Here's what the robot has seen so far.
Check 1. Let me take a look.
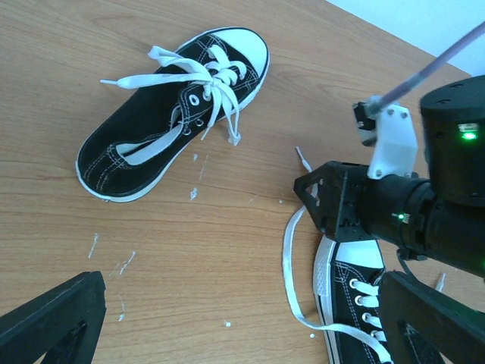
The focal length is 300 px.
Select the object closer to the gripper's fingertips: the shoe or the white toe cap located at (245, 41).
The shoe.

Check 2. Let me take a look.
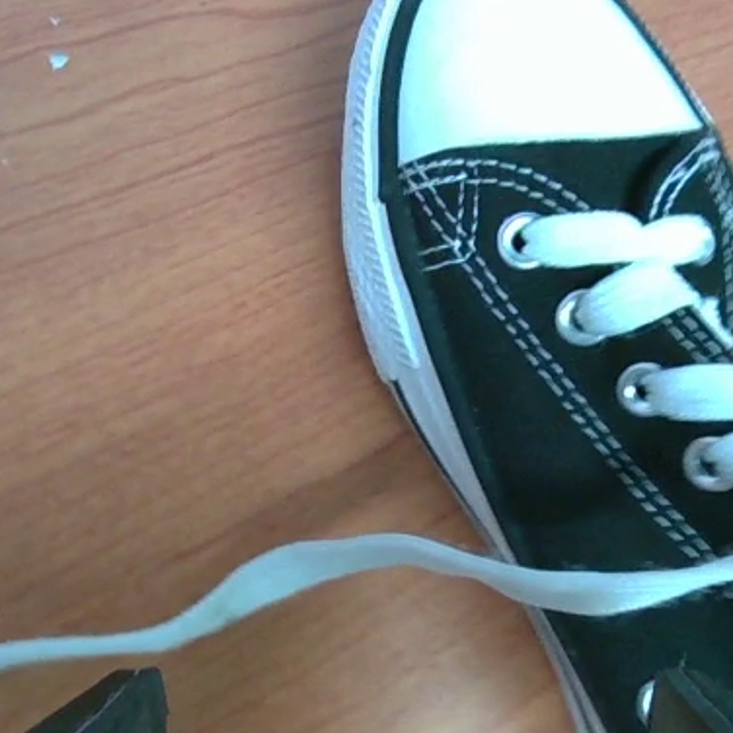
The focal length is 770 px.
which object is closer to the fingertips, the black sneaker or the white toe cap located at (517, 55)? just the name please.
The black sneaker.

